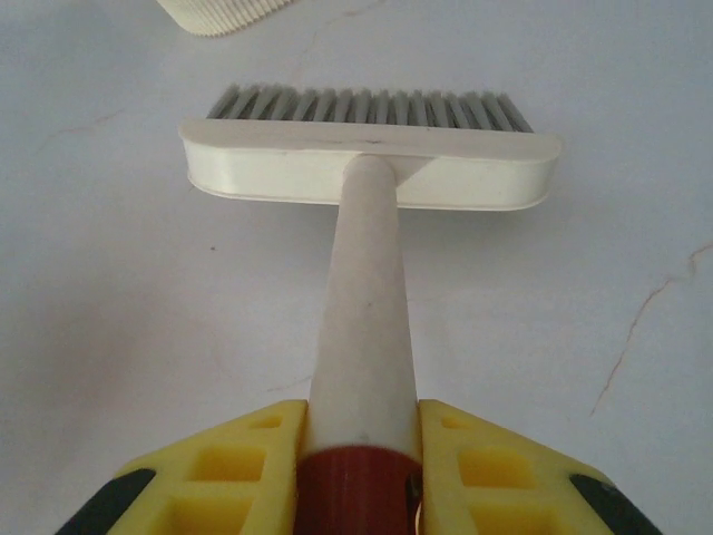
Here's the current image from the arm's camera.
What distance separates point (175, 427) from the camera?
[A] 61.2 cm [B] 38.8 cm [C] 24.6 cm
C
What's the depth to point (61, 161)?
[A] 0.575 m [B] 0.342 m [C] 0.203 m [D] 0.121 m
B
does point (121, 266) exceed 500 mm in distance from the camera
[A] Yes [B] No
B
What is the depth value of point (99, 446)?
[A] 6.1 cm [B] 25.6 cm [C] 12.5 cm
B
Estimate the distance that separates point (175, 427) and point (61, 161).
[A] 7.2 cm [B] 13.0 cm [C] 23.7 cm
C
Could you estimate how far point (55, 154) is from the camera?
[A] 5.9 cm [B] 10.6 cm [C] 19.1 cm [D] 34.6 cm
D
